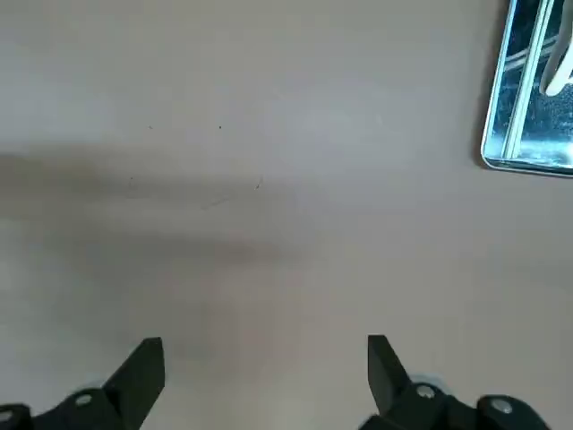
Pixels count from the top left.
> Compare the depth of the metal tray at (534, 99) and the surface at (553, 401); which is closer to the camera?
metal tray at (534, 99)
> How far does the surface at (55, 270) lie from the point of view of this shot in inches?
21.5
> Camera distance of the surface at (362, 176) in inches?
20.4
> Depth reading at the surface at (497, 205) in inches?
20.6
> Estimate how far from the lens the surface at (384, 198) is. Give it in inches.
20.6
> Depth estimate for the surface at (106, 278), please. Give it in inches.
21.6
